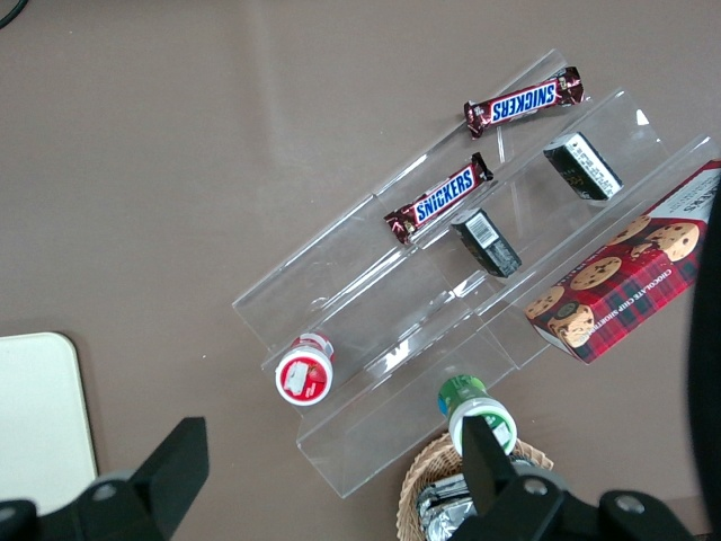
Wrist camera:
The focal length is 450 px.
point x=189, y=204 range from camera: 58 centimetres
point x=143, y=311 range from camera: 59 centimetres
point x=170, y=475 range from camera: 11 centimetres
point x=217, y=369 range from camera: 60 centimetres
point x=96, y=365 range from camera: 59 centimetres
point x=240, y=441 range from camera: 61 centimetres
